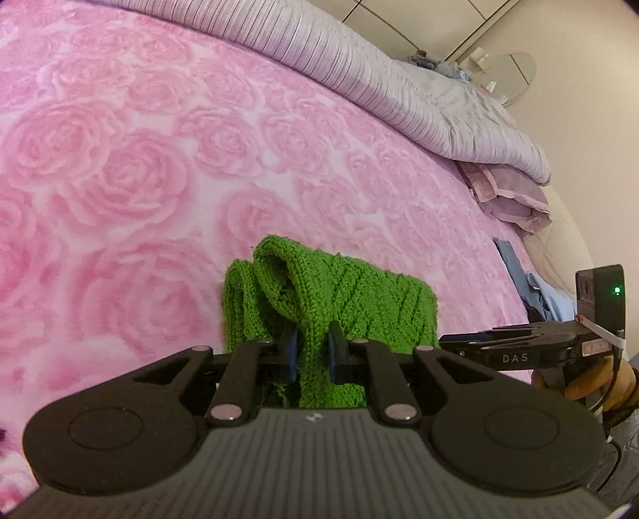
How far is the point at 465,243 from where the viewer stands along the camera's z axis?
1.975 feet

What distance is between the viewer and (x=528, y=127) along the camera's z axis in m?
1.299

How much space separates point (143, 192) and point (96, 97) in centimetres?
15.9

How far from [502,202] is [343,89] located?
0.693 meters

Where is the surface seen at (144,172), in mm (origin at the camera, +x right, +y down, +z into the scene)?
(-148, -74, 226)

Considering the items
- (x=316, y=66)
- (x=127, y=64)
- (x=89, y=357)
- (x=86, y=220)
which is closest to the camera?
(x=89, y=357)

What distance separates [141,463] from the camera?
1.55 inches

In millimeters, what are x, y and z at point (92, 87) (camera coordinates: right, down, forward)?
(-254, -195, 232)

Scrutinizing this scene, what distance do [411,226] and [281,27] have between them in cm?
47.8

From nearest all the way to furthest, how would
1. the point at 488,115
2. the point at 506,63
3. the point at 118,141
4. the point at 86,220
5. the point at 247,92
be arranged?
1. the point at 86,220
2. the point at 118,141
3. the point at 247,92
4. the point at 488,115
5. the point at 506,63

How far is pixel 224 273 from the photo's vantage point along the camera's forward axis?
22.3 cm

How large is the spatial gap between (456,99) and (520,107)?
918 mm

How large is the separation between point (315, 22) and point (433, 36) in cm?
178.3

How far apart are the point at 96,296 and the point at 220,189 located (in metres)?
0.157

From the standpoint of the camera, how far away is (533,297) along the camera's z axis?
2.336ft

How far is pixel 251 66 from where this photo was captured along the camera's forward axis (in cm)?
45.9

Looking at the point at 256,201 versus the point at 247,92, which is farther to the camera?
the point at 247,92

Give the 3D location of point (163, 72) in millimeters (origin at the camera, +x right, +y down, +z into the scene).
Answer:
(-208, -256, 320)

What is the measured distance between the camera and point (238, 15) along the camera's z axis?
0.432m

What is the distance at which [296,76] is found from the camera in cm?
54.0

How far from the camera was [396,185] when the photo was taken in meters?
0.539

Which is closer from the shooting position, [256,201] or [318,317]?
[318,317]

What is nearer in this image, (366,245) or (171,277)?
(171,277)
